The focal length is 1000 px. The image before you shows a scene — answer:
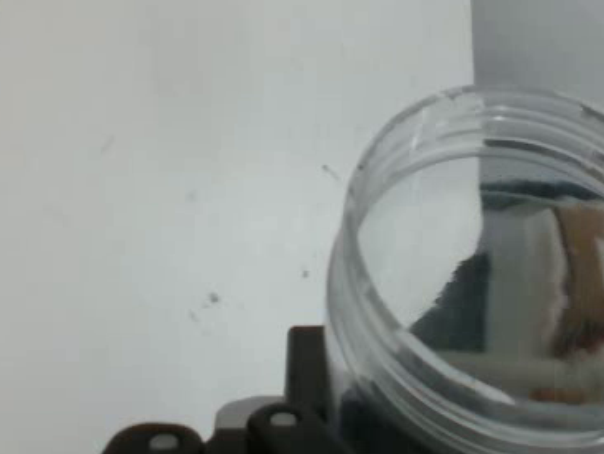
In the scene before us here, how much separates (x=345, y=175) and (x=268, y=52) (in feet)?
0.398

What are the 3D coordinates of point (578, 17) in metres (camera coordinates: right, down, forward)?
(0.323, -0.245, 1.175)

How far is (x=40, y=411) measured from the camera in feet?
1.466

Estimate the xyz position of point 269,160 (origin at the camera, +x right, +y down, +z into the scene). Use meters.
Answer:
(-0.019, -0.039, 0.592)

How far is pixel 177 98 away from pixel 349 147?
7.31 inches

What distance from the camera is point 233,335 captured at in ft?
1.872

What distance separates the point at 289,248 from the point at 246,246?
0.047 m

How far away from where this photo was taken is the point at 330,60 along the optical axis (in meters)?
0.644

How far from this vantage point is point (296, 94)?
2.009ft

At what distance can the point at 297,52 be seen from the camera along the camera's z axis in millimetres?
611

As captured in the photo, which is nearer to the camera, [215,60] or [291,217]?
[215,60]

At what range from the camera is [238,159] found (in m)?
0.564

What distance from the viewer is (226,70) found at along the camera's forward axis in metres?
0.550

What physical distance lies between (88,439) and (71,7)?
0.656 feet

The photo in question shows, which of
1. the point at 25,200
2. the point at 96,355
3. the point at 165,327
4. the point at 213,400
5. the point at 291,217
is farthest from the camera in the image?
the point at 291,217

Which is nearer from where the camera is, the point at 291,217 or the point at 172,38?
the point at 172,38

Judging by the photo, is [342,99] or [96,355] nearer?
[96,355]

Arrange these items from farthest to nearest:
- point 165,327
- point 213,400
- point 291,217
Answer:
point 291,217 > point 213,400 > point 165,327

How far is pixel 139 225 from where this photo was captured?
49.5 cm

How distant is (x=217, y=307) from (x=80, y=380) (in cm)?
10.8

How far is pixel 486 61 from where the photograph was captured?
4.080ft

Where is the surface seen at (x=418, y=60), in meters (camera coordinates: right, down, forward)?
(0.088, -0.126, 0.756)

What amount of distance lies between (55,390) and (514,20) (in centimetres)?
90.3
